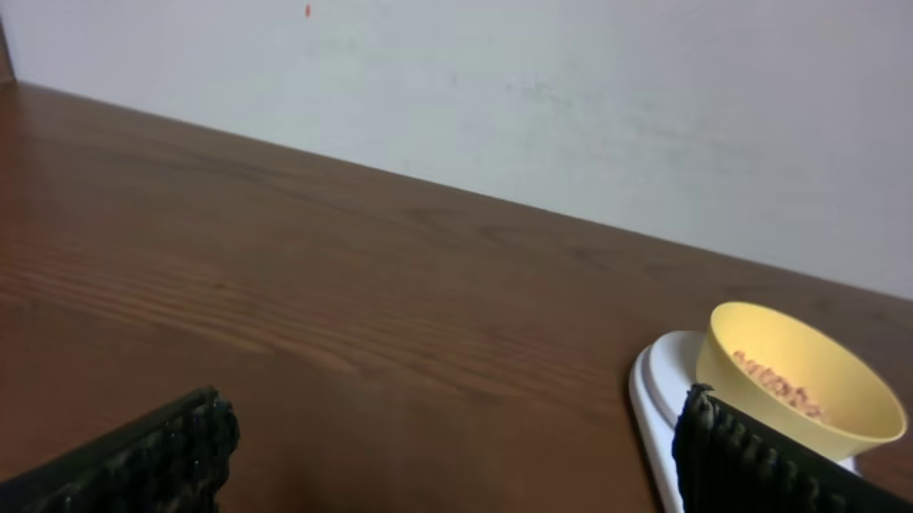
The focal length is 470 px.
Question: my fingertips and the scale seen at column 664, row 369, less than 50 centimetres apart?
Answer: Yep.

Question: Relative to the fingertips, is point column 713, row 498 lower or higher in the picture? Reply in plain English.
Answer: In the picture, point column 713, row 498 appears lower than the fingertips.

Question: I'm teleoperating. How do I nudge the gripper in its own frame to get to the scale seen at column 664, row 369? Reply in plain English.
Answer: Using the gripper's own axes, the move from the fingertips to the scale seen at column 664, row 369 is 14.3 centimetres to the right, 14.1 centimetres down and 18.6 centimetres forward.

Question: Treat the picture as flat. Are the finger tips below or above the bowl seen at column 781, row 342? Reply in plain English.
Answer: In the picture, the finger tips are below the bowl seen at column 781, row 342.

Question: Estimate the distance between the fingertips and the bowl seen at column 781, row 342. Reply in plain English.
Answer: The bowl seen at column 781, row 342 is located 35.5 centimetres from the end effector's fingertips.

